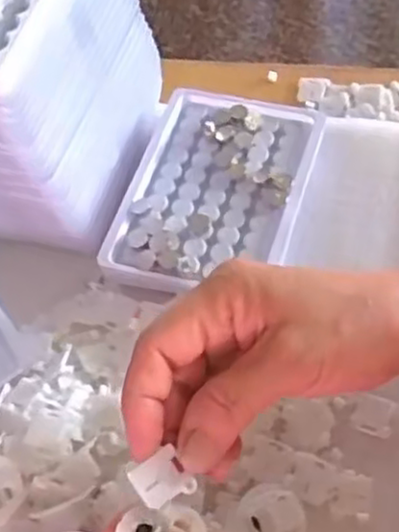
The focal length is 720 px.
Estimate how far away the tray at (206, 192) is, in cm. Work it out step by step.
Edges: (246, 99), (174, 293)
True span ≈ 11.8 cm
Span in the image = √((246 − 174)² + (293 − 99)²) = 207 px
Depth = focal length × true span / span in the image = 720 × 11.8 / 207 = 41.0 cm
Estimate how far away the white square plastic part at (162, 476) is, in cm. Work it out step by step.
Edges: (147, 507), (193, 476)
True span ≈ 2.1 cm
Span in the image = √((193 − 147)² + (507 − 476)²) = 55 px
Depth = focal length × true span / span in the image = 720 × 2.1 / 55 = 27.5 cm
